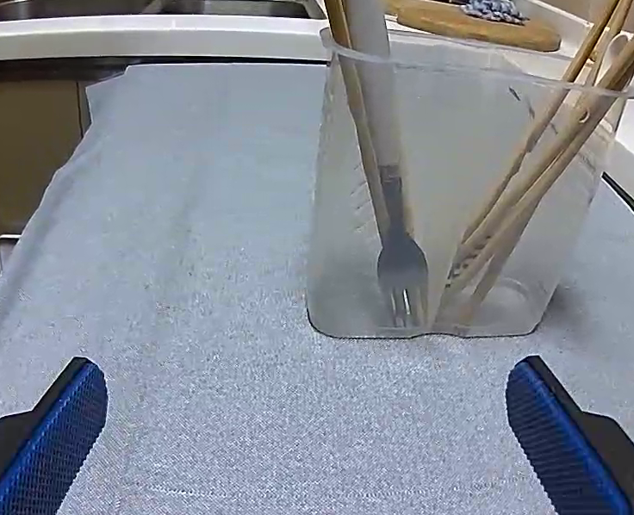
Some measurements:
The distance from the camera to pixel 608,211 is 422 mm.
The distance from the camera to pixel 158,206 is 376 mm.
The distance from the camera to pixel 433,381 is 267 mm.
The distance from the camera to pixel 89,262 is 316 mm.
The distance from the camera to pixel 50,503 is 83 mm.
The distance from the camera to pixel 500,369 is 275 mm.
In camera coordinates, pixel 586,19 has a depth of 780 mm.
